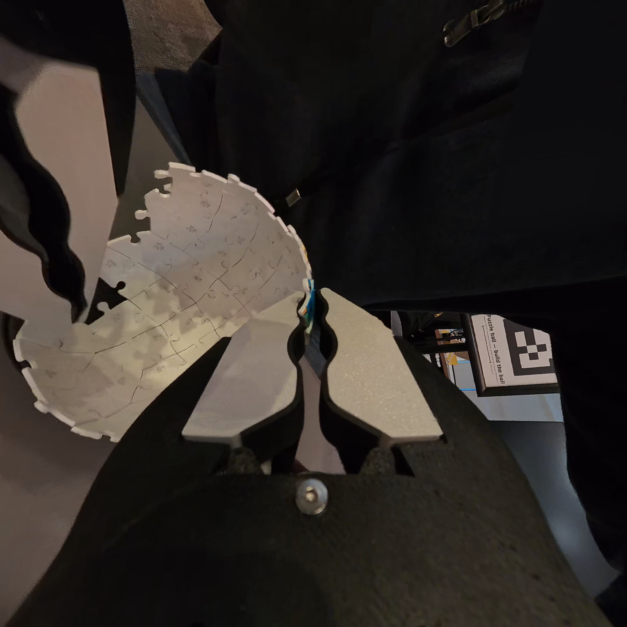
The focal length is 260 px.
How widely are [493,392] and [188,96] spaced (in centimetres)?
85.6

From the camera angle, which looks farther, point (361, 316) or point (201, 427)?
point (361, 316)

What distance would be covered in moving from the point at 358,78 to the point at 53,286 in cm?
21.4

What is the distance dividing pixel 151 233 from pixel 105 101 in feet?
0.275

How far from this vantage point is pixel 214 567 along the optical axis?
41 mm

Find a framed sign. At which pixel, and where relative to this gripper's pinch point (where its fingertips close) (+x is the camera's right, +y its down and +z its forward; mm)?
[515,353], offset (512, 111, 523)

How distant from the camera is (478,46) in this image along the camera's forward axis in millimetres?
157

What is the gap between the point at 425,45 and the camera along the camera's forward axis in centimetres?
16.1

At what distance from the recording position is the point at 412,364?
83mm

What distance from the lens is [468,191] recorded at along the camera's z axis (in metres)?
0.185

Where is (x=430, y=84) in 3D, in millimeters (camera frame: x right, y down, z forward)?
(77, -150, 172)

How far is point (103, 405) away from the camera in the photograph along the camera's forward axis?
128mm

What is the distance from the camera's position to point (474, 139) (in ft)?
0.565

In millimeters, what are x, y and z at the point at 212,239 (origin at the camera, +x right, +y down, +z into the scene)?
(-66, -48, 171)

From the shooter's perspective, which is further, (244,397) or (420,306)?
(420,306)

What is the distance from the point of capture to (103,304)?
0.514 feet

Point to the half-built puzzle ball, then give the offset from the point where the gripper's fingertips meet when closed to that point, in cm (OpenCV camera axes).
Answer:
(176, 305), offset (-9.7, 0.5, 4.4)

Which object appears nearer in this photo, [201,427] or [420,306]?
[201,427]

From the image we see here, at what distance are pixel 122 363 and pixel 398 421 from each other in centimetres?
16.2
